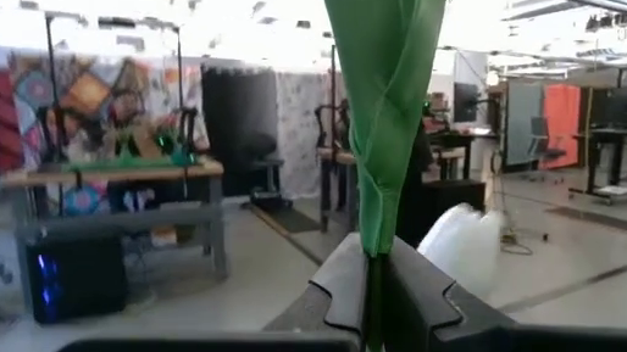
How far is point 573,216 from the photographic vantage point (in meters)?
4.199

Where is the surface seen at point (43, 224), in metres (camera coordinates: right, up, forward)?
(-1.646, -0.299, 2.484)

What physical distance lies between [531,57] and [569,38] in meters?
0.470

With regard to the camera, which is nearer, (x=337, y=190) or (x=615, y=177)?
(x=337, y=190)

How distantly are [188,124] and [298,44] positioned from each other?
86.14 inches

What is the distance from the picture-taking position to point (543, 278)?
2.803m

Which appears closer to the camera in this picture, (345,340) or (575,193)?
(345,340)

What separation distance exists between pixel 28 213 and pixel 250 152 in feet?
8.736

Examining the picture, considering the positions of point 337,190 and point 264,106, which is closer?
point 337,190

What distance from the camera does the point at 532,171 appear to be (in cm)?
560.3

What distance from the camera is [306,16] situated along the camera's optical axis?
4584 mm

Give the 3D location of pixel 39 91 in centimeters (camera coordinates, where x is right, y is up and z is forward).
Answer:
(-226.4, 69.6, 339.7)

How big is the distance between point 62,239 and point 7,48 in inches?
84.94

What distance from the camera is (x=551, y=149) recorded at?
518.4cm

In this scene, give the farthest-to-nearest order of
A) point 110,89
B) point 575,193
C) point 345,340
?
point 575,193
point 110,89
point 345,340

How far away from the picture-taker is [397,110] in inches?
3.40

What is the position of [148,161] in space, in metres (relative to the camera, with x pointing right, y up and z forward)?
(-1.176, 0.103, 2.890)

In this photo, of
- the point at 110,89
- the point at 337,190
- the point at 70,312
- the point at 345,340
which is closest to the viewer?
the point at 345,340

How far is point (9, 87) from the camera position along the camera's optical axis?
341.6cm

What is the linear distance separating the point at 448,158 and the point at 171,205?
267.0 cm

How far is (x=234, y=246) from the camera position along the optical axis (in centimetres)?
375.5

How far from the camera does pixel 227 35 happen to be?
14.949ft

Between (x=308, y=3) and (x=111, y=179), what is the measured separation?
2921 mm
